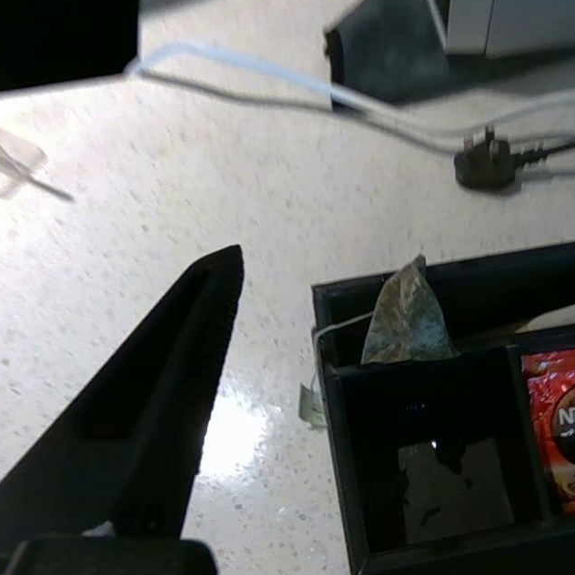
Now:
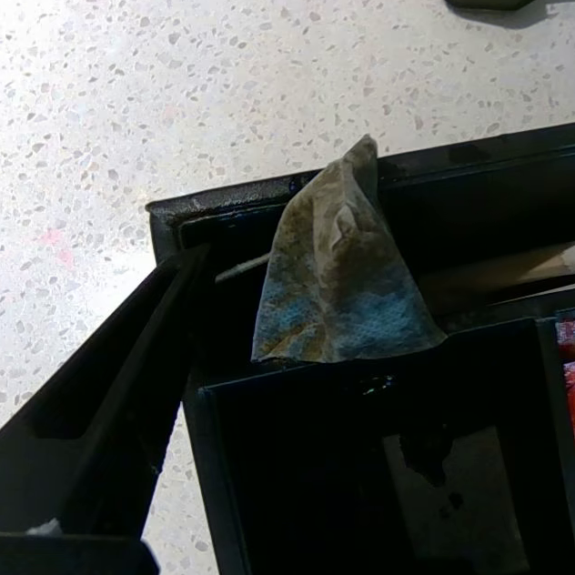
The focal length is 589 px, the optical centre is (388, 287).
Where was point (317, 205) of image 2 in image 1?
[402, 280]
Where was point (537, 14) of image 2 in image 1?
[515, 190]
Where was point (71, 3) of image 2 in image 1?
[226, 182]
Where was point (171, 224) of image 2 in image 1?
[324, 296]
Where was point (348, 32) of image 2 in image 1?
[397, 200]
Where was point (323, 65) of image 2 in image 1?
[381, 220]
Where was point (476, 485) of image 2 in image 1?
[482, 474]
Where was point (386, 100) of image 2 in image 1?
[421, 240]
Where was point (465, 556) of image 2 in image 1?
[476, 520]
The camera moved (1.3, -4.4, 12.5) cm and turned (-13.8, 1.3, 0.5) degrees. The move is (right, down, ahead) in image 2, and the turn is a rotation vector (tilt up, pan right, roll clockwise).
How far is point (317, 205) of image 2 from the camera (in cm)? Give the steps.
Match in image 1: (402, 280)
Lens distortion: small
With the camera's turn undone = (402, 280) rotated by (13.8, -1.3, -0.5) degrees = (388, 135)
Disparity in x = 388 - 317 = 71 px
Pixels from centre = 388 - 388 = 0 px
Depth = (focal length · move right - pixels from centre · move ahead) / disparity = (589 · 1.3 - 0 · 12.5) / 71 = (765.7 - 0) / 71 = 765.7 / 71 = 10.8 cm
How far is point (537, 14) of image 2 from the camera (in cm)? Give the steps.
Match in image 1: (515, 190)
Lens distortion: small
With the camera's turn undone = (515, 190) rotated by (13.8, -1.3, -0.5) degrees = (508, 35)
Disparity in x = 508 - 537 = -29 px
Pixels from centre = 508 - 388 = 120 px
Depth = (focal length · move right - pixels from centre · move ahead) / disparity = (589 · 1.3 - 120 · 12.5) / (-29) = (765.7 - 1500) / (-29) = -734.3 / (-29) = 25.3 cm
